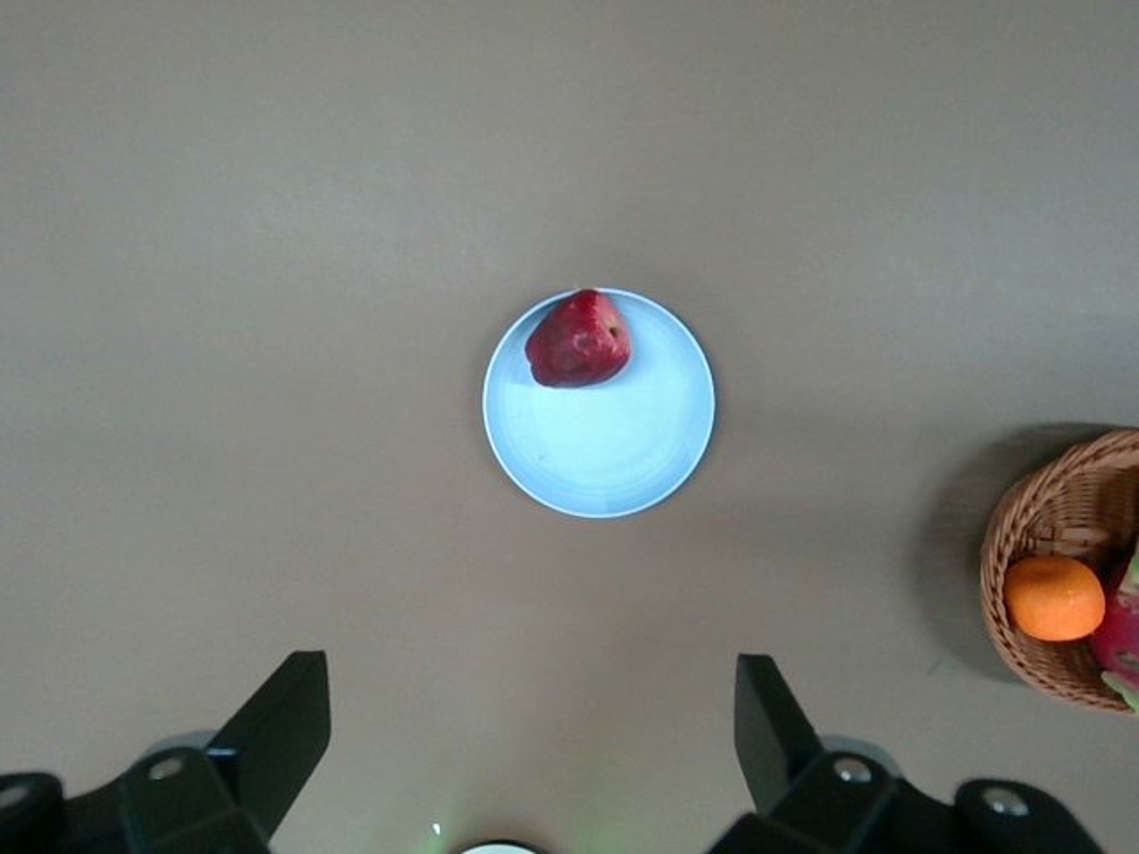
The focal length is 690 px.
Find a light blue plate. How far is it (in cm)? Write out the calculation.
Location: (614, 447)
Opposite edges: (484, 402), (714, 402)
Apparent span = 714 − 484 = 230 px
Actual span ≈ 19.8 cm
Distance from the camera = focal length × actual span / apparent span = 690 × 19.8 / 230 = 59.4 cm
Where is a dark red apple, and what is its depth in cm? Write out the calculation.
Location: (579, 340)
Opposite edges: (531, 366), (623, 320)
Apparent span = √((623 − 531)² + (366 − 320)²) = 103 px
Actual span ≈ 8.2 cm
Distance from the camera = focal length × actual span / apparent span = 690 × 8.2 / 103 = 54.9 cm
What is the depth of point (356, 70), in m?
0.574
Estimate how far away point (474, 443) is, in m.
0.627
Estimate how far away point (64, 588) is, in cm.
67.3
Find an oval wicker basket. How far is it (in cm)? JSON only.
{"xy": [1015, 536], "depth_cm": 55.0}
